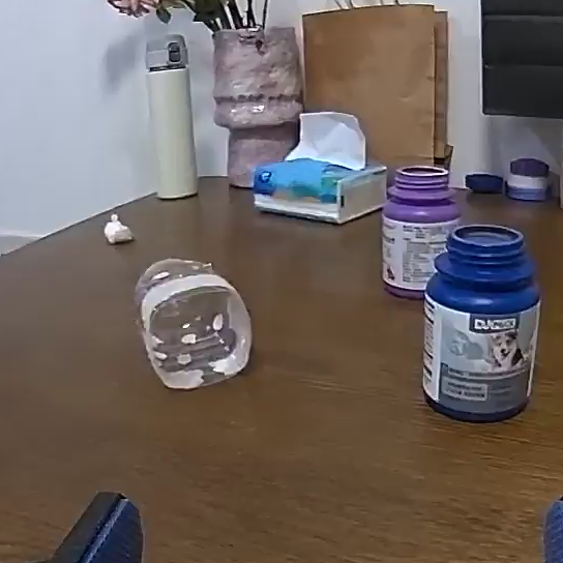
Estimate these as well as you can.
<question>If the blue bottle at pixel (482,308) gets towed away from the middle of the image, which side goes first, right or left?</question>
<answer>Right</answer>
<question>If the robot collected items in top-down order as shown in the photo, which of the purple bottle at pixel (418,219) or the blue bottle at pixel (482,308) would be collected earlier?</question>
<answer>The purple bottle</answer>
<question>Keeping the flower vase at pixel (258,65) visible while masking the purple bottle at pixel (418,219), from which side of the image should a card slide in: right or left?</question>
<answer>Right</answer>
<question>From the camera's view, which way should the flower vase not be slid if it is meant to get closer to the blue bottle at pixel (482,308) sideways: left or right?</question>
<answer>Left</answer>
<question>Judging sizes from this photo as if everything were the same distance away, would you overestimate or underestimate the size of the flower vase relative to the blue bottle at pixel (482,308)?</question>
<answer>Underestimate</answer>
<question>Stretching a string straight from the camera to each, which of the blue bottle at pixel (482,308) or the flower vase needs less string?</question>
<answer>The blue bottle</answer>
